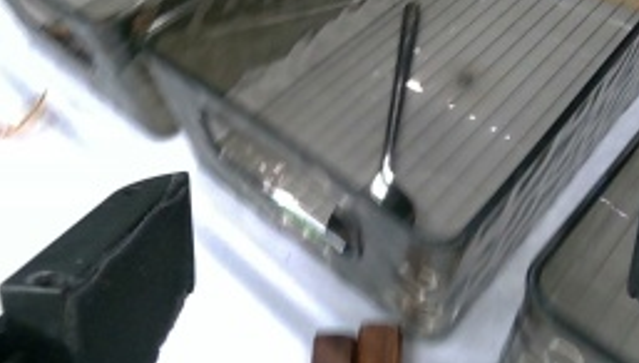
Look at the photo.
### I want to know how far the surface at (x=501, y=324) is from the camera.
The depth is 20.5 centimeters.

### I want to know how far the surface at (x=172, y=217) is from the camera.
The depth is 8.5 centimeters.

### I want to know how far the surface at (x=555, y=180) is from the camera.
The depth is 20.5 centimeters.

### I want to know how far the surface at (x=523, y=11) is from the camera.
The depth is 31.5 centimeters.

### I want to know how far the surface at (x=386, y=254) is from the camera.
The depth is 17.2 centimeters.

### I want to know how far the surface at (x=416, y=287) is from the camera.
The depth is 17.4 centimeters.

